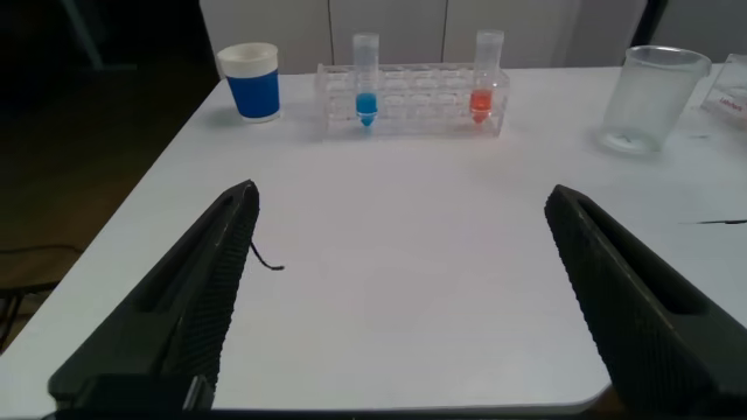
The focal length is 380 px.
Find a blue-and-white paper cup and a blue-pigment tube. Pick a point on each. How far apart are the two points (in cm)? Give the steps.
Blue-and-white paper cup: pixel (248, 60), depth ≈ 47.3 cm
Blue-pigment tube: pixel (364, 40), depth ≈ 45.4 cm
Difference in the image plane ≈ 14.8 cm
Depth difference = 47.3 - 45.4 = 1.9 cm
Distance = √(difference in the image plane² + depth difference²) = √(14.8² + 1.9²) = 14.9 cm
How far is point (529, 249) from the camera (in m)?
0.336
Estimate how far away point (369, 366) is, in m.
0.257
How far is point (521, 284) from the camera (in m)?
0.307
